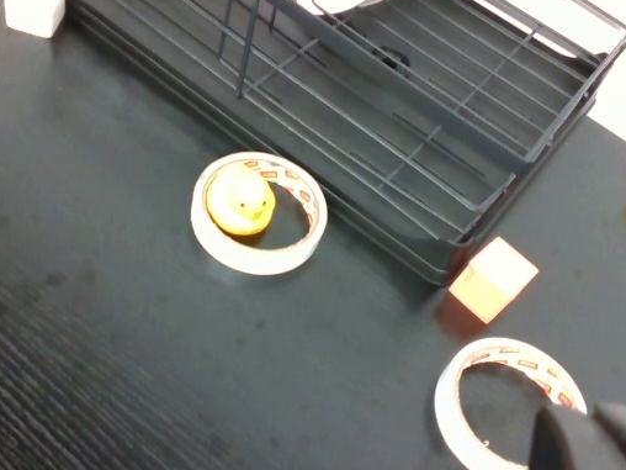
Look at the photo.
the tape roll at pixel (508, 410) camera range (metres)	0.488
3D distance between the spot at pixel (402, 463) and the tape roll at pixel (508, 410) (metres)	0.087
camera-to-spot at pixel (402, 463) distance (metres)	0.446
